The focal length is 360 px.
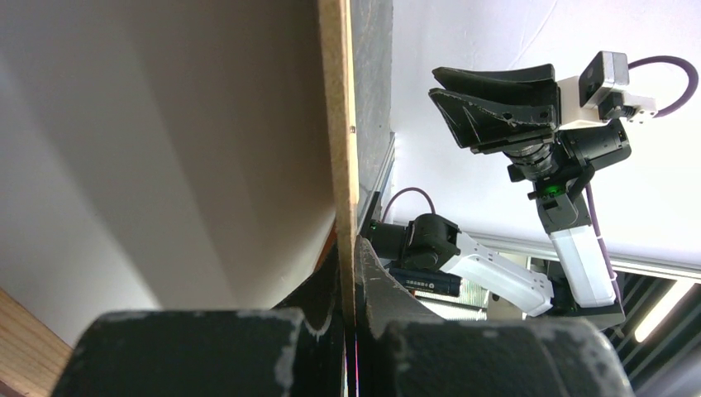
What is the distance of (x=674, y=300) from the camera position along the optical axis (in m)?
2.82

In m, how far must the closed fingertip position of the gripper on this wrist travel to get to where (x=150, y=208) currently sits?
0.09

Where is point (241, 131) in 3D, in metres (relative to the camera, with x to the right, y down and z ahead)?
(-0.069, -0.042, 0.215)

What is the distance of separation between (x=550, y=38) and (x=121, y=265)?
73.4 cm

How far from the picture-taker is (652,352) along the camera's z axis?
9.529ft

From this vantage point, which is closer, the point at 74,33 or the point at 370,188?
the point at 74,33

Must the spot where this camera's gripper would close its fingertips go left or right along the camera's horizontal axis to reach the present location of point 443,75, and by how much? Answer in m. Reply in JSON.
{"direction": "right", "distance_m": 0.094}

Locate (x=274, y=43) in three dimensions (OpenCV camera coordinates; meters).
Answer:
(-0.055, -0.105, 0.239)

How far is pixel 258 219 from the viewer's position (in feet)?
0.82

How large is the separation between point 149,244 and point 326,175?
24.2 cm

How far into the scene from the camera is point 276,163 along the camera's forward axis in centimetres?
26.6

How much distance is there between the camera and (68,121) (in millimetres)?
115

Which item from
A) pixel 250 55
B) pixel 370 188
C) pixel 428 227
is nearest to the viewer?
pixel 250 55

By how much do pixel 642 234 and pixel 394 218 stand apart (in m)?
0.59

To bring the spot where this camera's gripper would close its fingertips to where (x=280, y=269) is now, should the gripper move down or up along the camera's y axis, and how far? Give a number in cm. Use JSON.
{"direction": "down", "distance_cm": 3.9}

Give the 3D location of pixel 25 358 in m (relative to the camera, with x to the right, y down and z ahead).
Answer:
(-0.104, 0.050, 0.112)

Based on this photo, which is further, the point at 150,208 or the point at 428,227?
the point at 428,227

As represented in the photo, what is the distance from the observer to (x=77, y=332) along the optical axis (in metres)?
0.13

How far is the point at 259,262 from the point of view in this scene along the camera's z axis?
0.845ft

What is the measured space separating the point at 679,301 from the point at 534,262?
110.98 inches

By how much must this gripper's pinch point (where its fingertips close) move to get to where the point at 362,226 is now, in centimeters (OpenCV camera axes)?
(1.2, 2.6, 46.2)

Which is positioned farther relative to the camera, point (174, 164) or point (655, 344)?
point (655, 344)

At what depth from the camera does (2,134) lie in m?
0.10

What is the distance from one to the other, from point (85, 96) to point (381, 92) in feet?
1.80

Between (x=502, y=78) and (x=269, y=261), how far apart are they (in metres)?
0.30

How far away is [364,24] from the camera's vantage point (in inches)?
17.69

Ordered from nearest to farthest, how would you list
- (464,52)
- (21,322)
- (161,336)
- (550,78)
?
(161,336) → (21,322) → (550,78) → (464,52)
